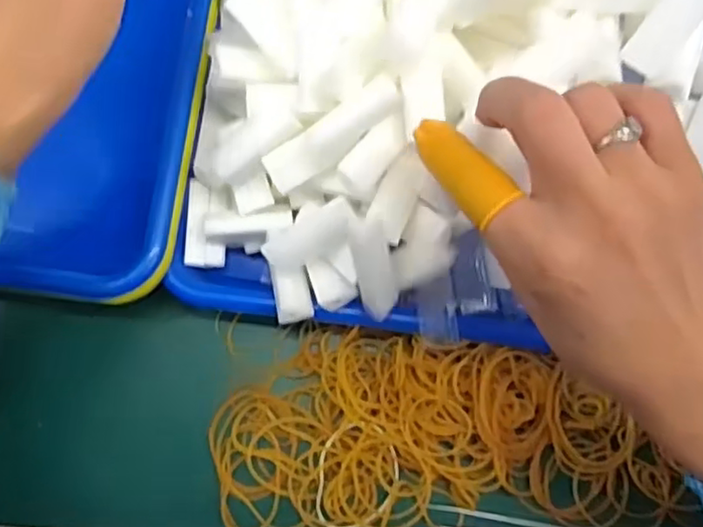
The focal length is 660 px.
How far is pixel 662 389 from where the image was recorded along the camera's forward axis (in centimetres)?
23.0

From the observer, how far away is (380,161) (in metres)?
0.303

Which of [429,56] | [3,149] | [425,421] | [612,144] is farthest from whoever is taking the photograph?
[425,421]

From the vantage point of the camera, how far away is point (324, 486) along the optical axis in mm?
337

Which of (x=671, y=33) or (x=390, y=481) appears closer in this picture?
(x=671, y=33)

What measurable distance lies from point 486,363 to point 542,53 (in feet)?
0.497

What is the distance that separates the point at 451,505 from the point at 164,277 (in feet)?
0.621

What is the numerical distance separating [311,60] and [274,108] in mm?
29

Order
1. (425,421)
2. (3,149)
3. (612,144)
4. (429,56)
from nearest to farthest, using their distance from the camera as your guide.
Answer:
(612,144) < (3,149) < (429,56) < (425,421)

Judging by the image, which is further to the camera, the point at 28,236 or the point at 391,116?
the point at 28,236

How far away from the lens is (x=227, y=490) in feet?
1.115

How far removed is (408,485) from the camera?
0.339m

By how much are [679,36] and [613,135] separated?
0.079m

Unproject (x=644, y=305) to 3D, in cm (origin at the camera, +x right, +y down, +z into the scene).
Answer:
(9.6, 1.4, 21.7)

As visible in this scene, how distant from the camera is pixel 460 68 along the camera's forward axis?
0.297 meters

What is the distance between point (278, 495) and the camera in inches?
13.34

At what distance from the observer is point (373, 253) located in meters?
0.299

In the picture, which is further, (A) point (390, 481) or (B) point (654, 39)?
(A) point (390, 481)

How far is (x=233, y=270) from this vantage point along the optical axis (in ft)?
1.167

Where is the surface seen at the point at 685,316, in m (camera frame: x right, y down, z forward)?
(0.113, 0.018, 0.224)

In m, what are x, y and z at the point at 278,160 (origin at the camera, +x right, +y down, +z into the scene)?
(-0.034, -0.048, 0.308)

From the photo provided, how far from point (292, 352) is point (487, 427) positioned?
11.0cm

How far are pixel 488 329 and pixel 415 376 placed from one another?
0.148 ft
